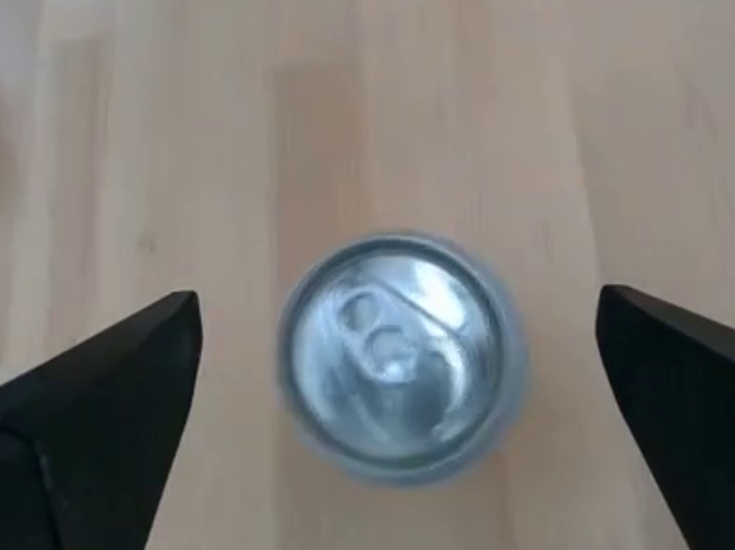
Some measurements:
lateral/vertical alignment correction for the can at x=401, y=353 Right: 0 in / down: 1 in
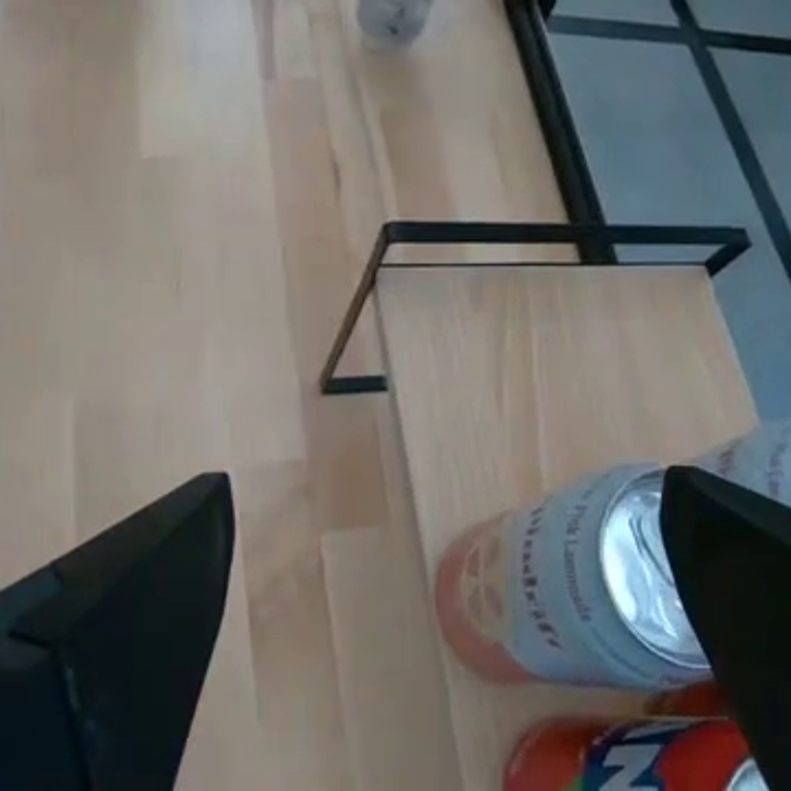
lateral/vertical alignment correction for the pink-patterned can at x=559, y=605 Right: 2 in / down: 3 in
